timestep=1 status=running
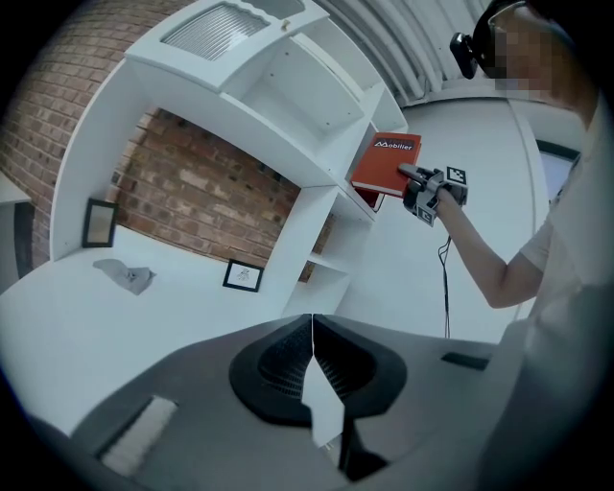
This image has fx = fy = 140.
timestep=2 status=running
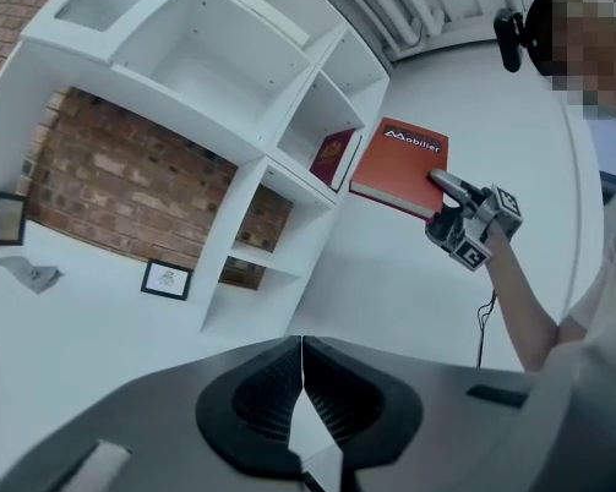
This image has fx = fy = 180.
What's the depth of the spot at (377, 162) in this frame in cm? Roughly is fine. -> about 34 centimeters
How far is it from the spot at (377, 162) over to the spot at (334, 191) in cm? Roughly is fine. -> about 25 centimeters
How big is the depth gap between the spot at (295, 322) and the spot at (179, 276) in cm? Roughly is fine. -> about 47 centimeters
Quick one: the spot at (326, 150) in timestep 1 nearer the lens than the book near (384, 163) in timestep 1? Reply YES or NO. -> NO
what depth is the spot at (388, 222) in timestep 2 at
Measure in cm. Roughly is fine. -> about 82 centimeters
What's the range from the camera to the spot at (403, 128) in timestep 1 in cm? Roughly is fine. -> about 61 centimeters
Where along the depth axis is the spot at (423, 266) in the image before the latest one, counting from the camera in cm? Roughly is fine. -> about 68 centimeters
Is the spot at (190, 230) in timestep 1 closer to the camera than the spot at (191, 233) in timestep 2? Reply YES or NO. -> YES
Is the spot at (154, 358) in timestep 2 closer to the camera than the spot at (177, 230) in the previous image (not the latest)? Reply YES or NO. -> YES
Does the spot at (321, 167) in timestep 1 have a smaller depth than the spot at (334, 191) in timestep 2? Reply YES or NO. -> YES
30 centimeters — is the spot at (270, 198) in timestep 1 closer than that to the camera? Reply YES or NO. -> NO
